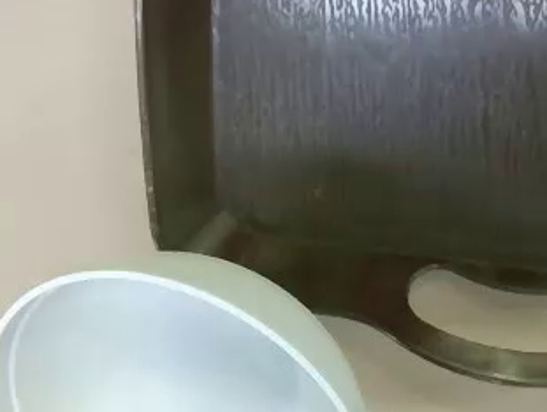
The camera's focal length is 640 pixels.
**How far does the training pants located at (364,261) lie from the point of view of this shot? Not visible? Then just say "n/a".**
n/a

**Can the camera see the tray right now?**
Yes.

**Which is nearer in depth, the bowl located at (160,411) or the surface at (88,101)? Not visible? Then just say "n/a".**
The bowl located at (160,411).

